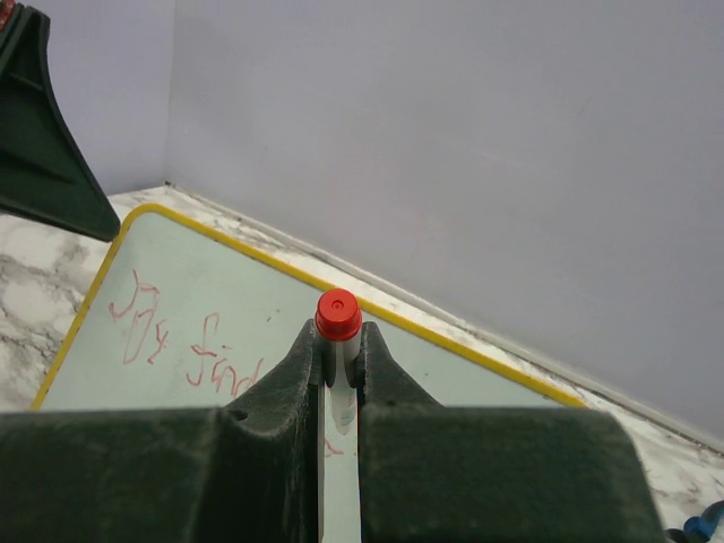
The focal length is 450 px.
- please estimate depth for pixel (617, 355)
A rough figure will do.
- Approximately 24 in.
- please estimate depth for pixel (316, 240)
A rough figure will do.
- Approximately 30 in.
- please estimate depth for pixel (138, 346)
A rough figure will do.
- Approximately 10 in.
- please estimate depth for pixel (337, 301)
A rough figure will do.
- Approximately 4 in.
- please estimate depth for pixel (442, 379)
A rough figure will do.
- Approximately 9 in.
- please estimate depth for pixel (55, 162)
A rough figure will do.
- Approximately 9 in.
